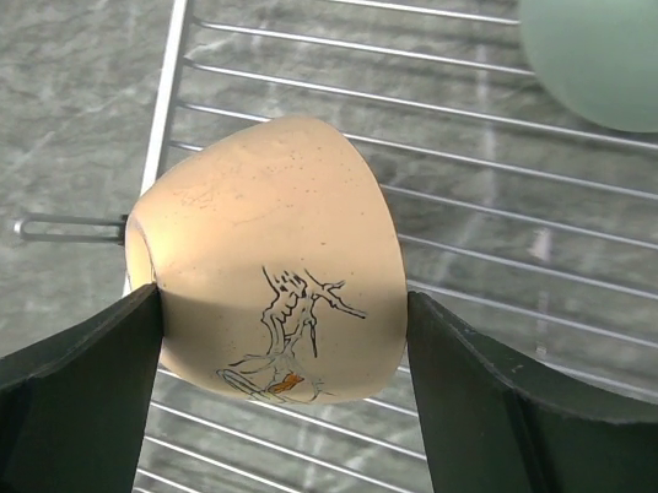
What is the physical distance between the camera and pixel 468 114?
28.9cm

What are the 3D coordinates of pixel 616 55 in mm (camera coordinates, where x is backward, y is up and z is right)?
(-200, 78, 118)

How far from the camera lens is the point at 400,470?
0.320 metres

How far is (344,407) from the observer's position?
323 mm

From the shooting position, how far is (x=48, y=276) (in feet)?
1.184

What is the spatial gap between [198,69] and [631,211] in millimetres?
283

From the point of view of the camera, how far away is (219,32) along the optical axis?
1.039 ft

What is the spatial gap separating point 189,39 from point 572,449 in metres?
0.335

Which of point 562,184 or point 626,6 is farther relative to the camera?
point 562,184

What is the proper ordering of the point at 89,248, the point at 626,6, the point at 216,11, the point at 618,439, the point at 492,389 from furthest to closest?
the point at 89,248
the point at 216,11
the point at 626,6
the point at 492,389
the point at 618,439

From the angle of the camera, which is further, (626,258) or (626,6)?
(626,258)

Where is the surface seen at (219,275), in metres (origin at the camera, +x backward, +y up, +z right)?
(-0.136, -0.008, -0.031)

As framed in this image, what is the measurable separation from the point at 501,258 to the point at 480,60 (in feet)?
0.389

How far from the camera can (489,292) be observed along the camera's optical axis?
298mm

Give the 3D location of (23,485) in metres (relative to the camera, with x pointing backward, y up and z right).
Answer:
(-0.073, -0.037, -0.048)

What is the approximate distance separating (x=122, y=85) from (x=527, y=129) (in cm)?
27.2

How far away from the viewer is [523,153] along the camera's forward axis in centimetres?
28.7

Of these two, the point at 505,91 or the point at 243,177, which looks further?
the point at 505,91

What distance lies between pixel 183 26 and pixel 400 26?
130mm

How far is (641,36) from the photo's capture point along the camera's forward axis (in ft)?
0.622

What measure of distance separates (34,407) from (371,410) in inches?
10.59

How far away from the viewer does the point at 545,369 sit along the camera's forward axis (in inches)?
3.48

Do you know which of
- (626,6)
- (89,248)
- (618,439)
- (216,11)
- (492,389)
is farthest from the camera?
(89,248)
